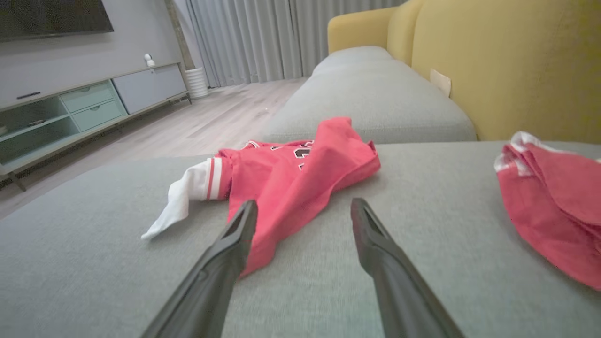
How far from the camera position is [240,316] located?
0.560 feet

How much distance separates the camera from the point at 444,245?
7.65 inches

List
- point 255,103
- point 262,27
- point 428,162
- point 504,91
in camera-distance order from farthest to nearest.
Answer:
point 262,27, point 255,103, point 504,91, point 428,162

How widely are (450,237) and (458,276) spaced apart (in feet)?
0.13

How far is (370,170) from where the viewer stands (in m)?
0.27

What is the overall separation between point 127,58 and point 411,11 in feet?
9.30

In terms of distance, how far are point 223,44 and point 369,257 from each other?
4223 millimetres

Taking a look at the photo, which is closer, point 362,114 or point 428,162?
point 428,162

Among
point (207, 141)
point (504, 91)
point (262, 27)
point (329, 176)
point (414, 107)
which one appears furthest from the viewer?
point (262, 27)

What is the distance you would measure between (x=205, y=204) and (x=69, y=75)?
272.9 centimetres

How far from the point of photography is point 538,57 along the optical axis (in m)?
0.39

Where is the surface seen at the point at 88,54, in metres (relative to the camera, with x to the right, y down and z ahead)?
(-2.004, -1.265, 2.085)

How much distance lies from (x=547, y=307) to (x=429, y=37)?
1.19 meters

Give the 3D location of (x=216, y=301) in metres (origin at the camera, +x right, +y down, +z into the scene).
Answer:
(-0.024, 0.032, 0.065)

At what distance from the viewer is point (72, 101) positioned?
165.9 cm

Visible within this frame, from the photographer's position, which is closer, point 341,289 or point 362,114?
point 341,289

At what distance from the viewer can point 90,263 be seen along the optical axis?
23.9 centimetres

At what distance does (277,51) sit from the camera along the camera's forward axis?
3405 mm

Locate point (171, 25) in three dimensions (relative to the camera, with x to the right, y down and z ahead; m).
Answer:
(-1.724, -2.180, 3.007)

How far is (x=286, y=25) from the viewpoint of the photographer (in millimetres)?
3194

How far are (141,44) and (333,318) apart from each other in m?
3.58

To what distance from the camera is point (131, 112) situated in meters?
2.12
